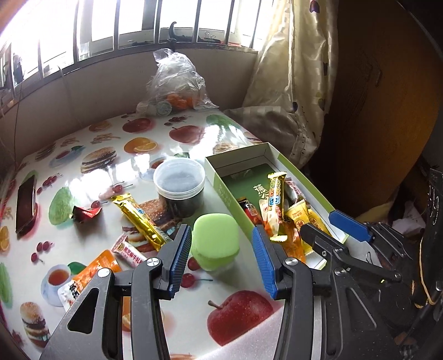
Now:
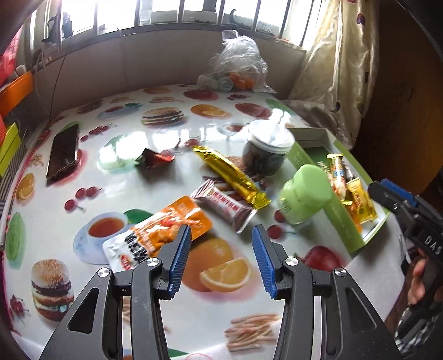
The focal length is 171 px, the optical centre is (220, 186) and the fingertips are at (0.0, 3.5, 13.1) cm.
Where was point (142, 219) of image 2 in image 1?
[79, 270]
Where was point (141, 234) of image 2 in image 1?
[78, 284]
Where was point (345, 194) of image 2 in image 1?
[278, 228]
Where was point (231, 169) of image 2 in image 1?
[140, 222]
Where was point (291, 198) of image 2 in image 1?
[192, 250]
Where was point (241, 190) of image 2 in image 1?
[151, 241]
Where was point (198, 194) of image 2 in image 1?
[115, 248]
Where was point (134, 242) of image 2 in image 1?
[75, 290]
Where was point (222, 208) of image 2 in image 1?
[131, 262]
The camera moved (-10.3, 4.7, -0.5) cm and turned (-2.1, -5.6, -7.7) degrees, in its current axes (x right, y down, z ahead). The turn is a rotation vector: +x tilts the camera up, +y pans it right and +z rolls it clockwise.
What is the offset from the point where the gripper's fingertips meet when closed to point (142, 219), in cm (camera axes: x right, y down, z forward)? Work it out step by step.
Match in image 1: (79, 270)
Lens distortion: too large to triangulate
Estimated depth ≈ 18.2 cm
Right of the camera ≈ -9.1 cm
Down from the camera ≈ 3.9 cm
Offset = (right, down, depth) - fingertips = (-9.1, 3.9, 18.2) - (0.0, 3.5, 13.1) = (-9.1, 0.4, 5.1) cm
Between the fingers? no
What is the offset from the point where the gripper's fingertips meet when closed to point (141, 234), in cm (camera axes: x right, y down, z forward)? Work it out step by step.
Match in image 1: (78, 284)
Lens distortion: too large to triangulate
Estimated depth ≈ 16.4 cm
Right of the camera ≈ -8.4 cm
Down from the camera ≈ 5.2 cm
Offset = (right, down, depth) - fingertips = (-8.4, 5.2, 16.4) - (0.0, 3.5, 13.1) = (-8.4, 1.7, 3.3) cm
Between the fingers? no
